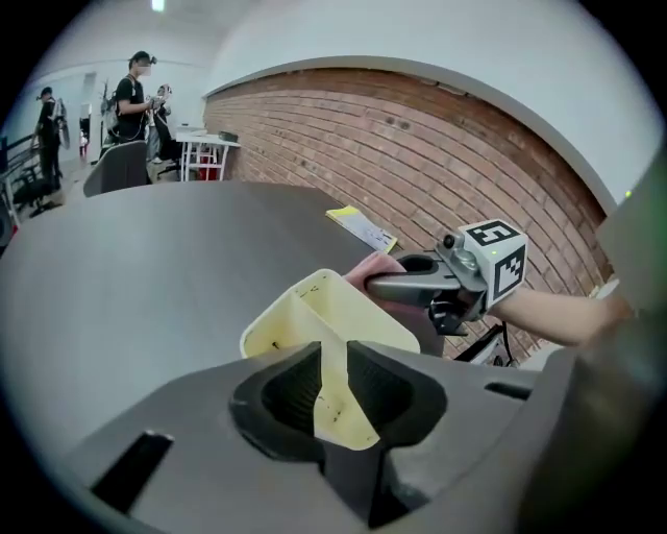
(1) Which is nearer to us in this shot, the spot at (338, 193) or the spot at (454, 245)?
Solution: The spot at (454, 245)
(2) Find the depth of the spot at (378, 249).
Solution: 51.4 cm
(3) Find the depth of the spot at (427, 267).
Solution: 19.4 cm
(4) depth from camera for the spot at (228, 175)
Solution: 157.1 cm
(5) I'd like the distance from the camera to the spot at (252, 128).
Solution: 107.4 cm
